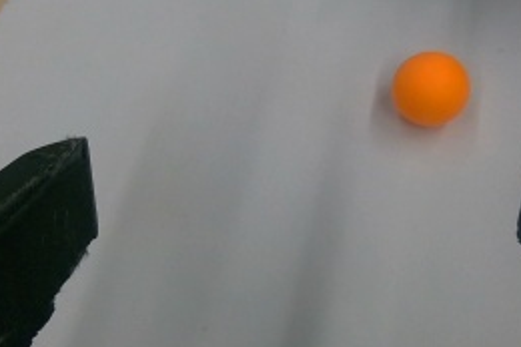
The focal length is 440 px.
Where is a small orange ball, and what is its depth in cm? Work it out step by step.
Location: (431, 89)
Opposite edges: (393, 89), (469, 89)
Apparent size = 469 − 393 = 76 px
Real size ≈ 3.8 cm
Distance from the camera = focal length × real size / apparent size = 440 × 3.8 / 76 = 22.0 cm
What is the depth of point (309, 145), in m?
0.261
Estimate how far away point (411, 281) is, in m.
0.219
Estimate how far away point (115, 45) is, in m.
0.322
